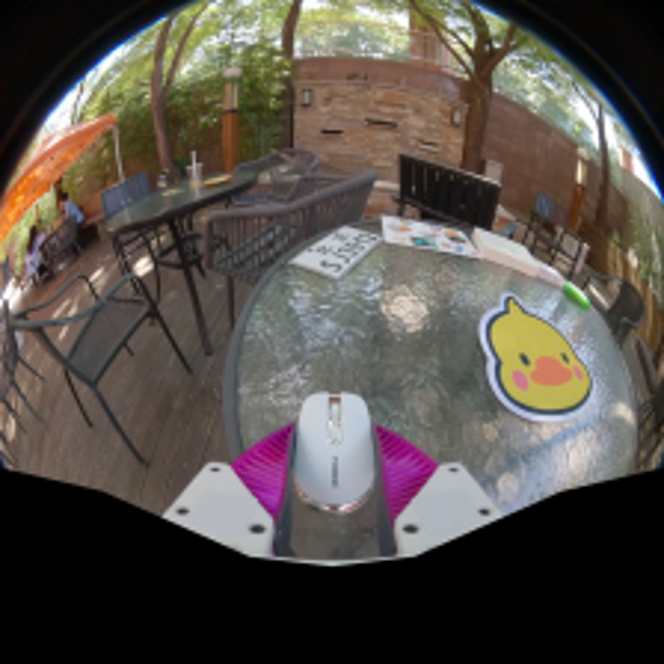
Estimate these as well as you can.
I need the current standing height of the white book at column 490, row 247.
1.0 inches.
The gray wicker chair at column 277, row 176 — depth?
81.9 inches.
